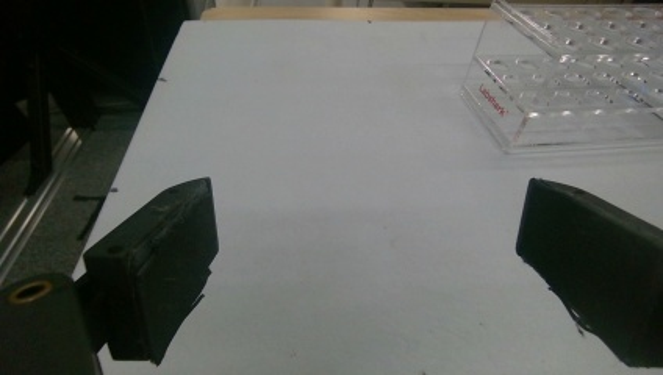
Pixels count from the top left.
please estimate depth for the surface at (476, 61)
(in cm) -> 26.7 cm.
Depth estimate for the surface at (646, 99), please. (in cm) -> 22.6 cm.
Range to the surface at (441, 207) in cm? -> 19.9 cm.
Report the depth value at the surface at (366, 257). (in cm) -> 17.2 cm.
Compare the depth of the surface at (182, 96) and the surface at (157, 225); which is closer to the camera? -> The surface at (157, 225).
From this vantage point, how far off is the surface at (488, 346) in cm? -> 14.5 cm.
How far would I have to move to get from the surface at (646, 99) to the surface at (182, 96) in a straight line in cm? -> 33.0 cm.
